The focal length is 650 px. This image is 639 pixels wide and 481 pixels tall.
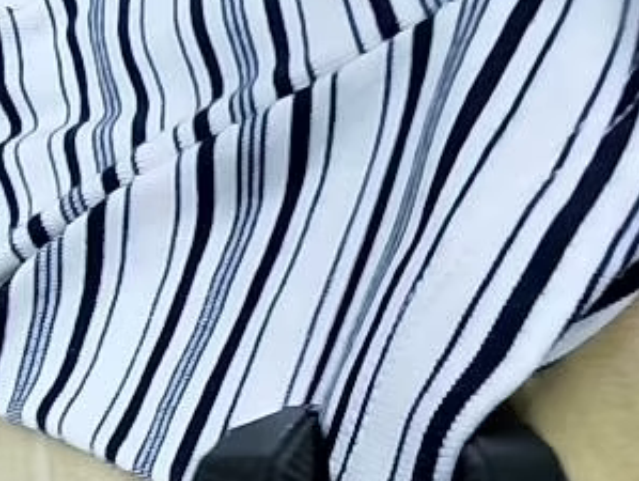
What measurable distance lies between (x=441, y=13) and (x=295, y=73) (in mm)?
28

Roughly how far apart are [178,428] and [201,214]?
3.8 centimetres

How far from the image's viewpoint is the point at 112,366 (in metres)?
0.12

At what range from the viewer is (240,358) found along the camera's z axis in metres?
0.11

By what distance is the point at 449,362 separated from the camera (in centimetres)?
8.0

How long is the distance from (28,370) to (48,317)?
0.01 m

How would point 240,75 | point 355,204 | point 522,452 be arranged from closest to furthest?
point 522,452 → point 355,204 → point 240,75

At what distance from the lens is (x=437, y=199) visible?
0.09 meters

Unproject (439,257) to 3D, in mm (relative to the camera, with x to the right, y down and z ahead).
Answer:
(16, 2, 88)

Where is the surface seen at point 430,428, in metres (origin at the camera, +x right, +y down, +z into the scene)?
(0.014, 0.024, 0.079)

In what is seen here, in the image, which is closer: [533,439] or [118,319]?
[533,439]

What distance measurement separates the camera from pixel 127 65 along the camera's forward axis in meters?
0.15

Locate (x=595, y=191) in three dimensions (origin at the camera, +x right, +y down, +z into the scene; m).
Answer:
(0.033, -0.006, 0.078)

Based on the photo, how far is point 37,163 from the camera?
0.15m

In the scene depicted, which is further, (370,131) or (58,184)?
(58,184)

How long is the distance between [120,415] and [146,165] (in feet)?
0.16

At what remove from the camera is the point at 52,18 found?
6.80 inches

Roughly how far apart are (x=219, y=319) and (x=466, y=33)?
59 mm

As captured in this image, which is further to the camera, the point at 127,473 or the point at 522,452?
the point at 127,473

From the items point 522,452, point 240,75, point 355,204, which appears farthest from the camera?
point 240,75

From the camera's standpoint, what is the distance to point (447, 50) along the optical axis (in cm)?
10.1

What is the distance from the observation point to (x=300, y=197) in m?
0.11

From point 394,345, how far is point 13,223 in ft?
0.33
